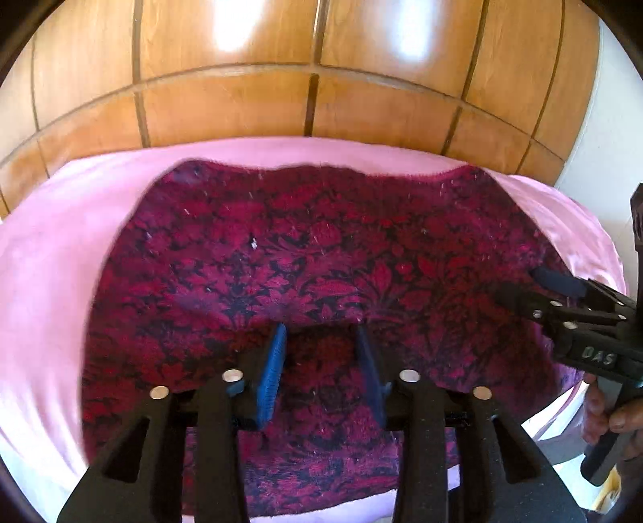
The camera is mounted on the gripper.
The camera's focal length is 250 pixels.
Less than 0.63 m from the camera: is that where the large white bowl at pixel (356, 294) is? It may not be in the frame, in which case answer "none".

none

